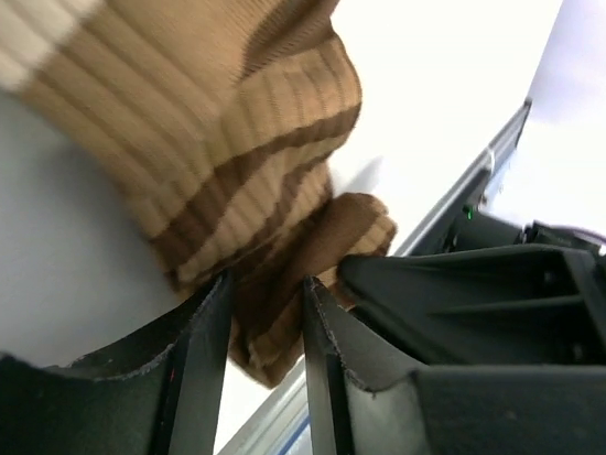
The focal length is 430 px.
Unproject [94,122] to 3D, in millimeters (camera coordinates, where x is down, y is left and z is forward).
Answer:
(-21, 42, 84)

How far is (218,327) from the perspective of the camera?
0.426 ft

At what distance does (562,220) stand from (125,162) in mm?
746

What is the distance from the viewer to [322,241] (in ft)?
0.56

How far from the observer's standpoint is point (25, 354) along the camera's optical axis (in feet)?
0.33

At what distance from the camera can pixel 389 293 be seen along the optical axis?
15.7cm

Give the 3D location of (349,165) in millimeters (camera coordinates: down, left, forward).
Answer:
(-30, -22, 210)

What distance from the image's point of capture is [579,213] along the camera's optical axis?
0.67m

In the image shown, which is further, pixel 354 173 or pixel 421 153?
pixel 421 153

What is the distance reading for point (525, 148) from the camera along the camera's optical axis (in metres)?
0.67

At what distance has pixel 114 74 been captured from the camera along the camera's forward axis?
8.2cm

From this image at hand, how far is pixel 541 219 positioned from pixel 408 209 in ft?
1.60

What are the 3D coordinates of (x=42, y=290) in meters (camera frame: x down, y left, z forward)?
(0.015, 0.061, 0.097)

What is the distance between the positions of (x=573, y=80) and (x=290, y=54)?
60.5 centimetres

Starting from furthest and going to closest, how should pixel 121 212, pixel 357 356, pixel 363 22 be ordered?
pixel 363 22
pixel 121 212
pixel 357 356

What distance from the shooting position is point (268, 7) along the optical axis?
0.324ft

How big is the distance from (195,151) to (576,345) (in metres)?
0.13

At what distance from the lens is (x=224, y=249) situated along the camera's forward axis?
0.13 m

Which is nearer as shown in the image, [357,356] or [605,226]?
[357,356]

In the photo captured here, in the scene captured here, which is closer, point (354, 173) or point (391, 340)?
point (391, 340)

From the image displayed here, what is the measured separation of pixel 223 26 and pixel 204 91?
0.01 m

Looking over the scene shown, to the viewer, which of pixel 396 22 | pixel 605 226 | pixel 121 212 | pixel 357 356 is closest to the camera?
pixel 357 356

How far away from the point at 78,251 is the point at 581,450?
0.335 ft
